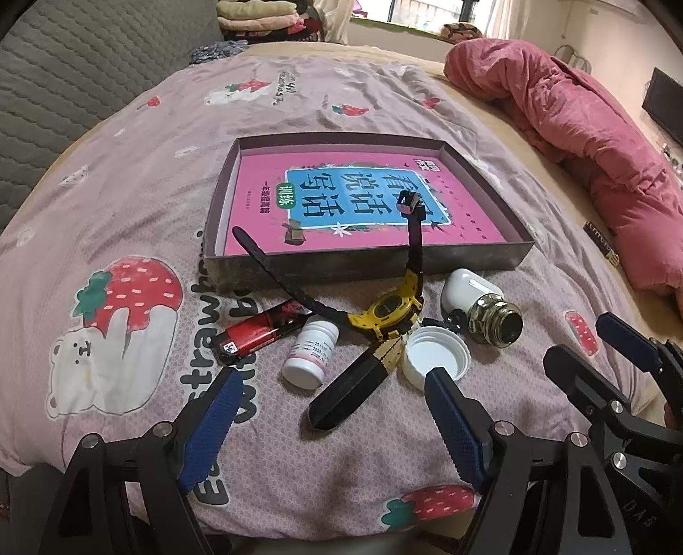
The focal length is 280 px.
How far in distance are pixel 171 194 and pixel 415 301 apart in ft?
0.932

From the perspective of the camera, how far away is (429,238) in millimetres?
264

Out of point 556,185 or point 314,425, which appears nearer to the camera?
point 314,425

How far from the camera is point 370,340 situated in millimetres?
203

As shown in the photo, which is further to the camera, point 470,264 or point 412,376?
point 470,264

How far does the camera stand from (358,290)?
9.02 inches

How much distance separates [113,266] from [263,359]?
179 mm

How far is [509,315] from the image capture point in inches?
7.23

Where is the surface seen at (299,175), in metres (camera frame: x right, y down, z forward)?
(-0.049, -0.122, 0.318)

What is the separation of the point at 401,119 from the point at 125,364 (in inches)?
22.17

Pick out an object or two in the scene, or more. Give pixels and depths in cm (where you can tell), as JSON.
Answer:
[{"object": "rolled pink quilt", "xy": [615, 175]}, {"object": "shallow box", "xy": [369, 260], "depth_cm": 21.4}, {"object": "white pill bottle", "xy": [309, 358], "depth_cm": 16.8}, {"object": "brass bottle", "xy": [496, 319], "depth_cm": 18.9}, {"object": "yellow watch", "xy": [389, 314], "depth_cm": 20.3}, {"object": "red-black lighter", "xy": [259, 332], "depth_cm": 18.9}]

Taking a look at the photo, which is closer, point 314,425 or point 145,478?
point 145,478

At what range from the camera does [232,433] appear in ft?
0.485

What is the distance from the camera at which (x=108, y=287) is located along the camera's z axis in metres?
0.190

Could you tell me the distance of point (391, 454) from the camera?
0.504ft

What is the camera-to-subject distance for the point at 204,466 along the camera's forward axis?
66mm

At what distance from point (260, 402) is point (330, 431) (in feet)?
0.158

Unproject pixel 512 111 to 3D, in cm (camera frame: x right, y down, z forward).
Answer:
(57.5, -56.9, 69.8)
